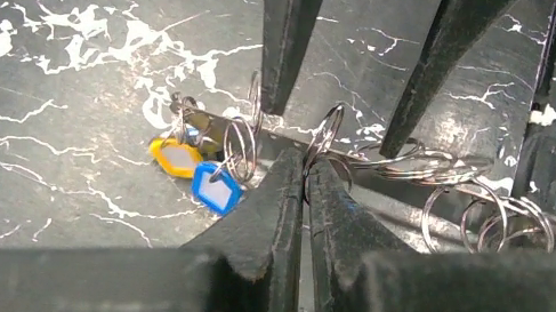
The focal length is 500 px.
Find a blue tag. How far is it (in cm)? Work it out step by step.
Location: (216, 191)
Edges: (203, 203), (226, 172)
Size in pixels = √((226 - 203)² + (203 - 172)²) = 39 px
True size ≈ 2.1 cm
Distance from the camera = focal length × true size / size in pixels = 500 × 2.1 / 39 = 26.9 cm
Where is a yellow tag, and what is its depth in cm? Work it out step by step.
Location: (178, 159)
Edges: (151, 144), (194, 167)
Size in pixels = √((194 - 151)² + (167 - 144)²) = 49 px
True size ≈ 2.8 cm
Distance from the camera = focal length × true size / size in pixels = 500 × 2.8 / 49 = 28.6 cm
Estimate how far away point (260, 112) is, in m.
0.29
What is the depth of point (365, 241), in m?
0.08
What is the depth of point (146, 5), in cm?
31.3
